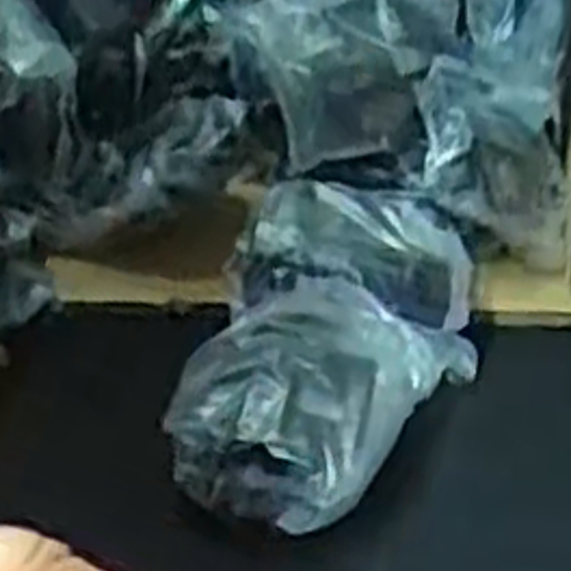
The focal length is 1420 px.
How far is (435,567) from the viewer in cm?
39.4

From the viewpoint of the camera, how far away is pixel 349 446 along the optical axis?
38.7cm

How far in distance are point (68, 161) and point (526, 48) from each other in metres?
0.158

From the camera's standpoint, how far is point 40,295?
1.491 ft

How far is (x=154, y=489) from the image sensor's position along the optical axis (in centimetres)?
39.1

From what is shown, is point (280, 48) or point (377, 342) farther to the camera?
point (280, 48)

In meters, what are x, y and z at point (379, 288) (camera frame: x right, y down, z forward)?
(0.029, 0.001, 0.441)

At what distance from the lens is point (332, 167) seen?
1.549ft

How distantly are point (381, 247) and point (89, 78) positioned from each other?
0.457ft

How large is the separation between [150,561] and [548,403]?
0.139 meters

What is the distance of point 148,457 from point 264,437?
1.63 inches

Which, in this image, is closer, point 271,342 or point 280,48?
point 271,342

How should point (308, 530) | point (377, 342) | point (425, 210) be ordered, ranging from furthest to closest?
1. point (425, 210)
2. point (377, 342)
3. point (308, 530)

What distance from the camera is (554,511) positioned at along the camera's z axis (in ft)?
1.332

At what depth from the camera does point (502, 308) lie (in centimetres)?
47.8

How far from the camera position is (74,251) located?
0.482 m

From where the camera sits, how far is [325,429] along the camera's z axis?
1.270 ft

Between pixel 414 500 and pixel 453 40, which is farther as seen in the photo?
pixel 453 40

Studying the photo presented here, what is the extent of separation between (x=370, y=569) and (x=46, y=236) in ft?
0.549

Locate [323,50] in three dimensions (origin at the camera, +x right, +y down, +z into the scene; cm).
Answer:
(1.3, -7.7, 46.9)

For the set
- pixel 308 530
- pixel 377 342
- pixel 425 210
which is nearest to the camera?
pixel 308 530

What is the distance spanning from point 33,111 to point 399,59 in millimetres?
123

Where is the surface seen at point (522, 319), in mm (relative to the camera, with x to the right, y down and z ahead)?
(80, 11, 475)
